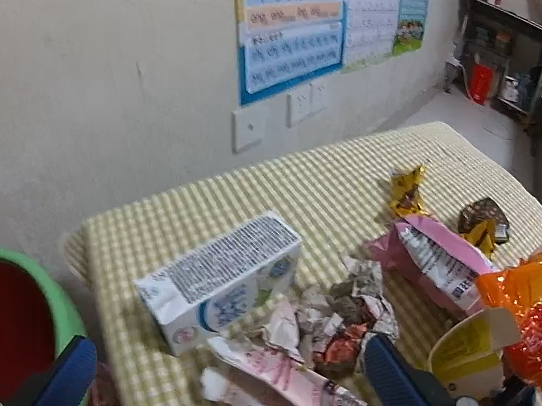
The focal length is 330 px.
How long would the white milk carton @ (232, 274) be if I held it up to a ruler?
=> 10.8 cm
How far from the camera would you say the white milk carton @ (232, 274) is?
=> 20.5 cm
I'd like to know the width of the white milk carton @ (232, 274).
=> 5.7 cm
